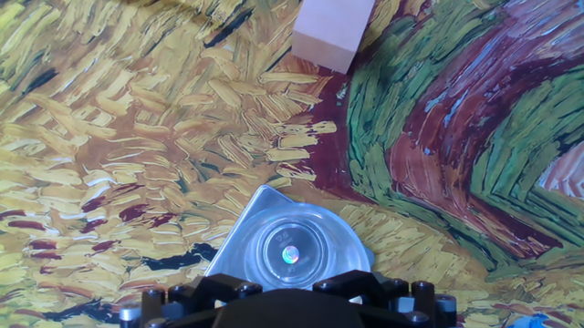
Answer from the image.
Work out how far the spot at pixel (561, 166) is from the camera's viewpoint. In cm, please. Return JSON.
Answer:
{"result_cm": 40.3}
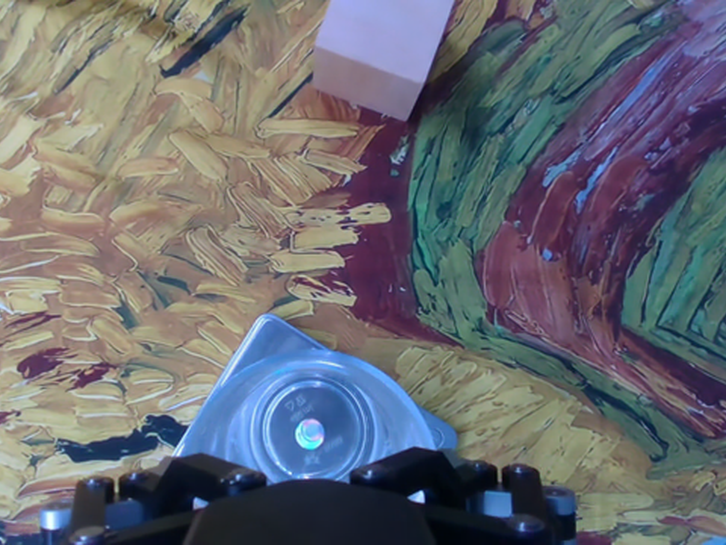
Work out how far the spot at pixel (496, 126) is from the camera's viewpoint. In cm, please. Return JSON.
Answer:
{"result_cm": 40.1}
